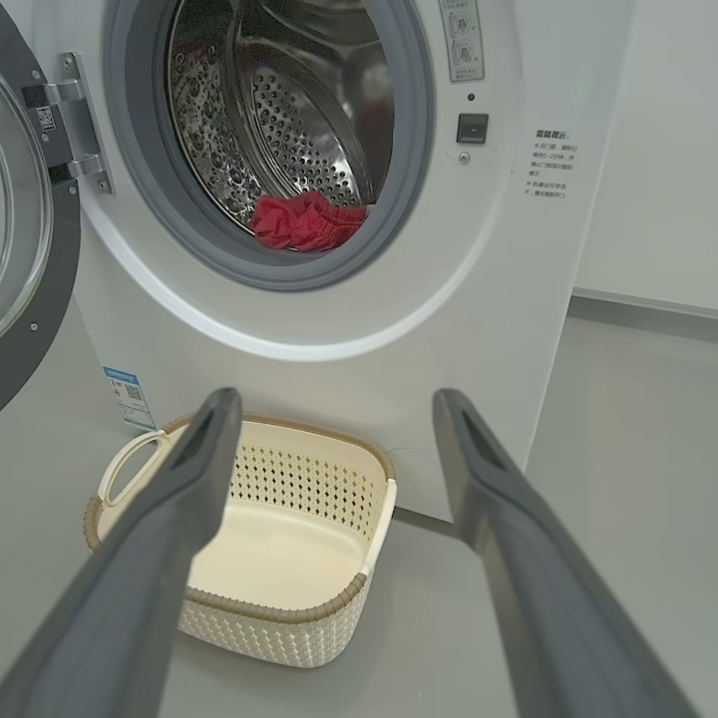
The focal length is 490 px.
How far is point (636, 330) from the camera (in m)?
0.944
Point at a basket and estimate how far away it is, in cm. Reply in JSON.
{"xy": [284, 566], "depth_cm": 55.7}
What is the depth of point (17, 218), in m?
0.438
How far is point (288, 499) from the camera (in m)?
0.606
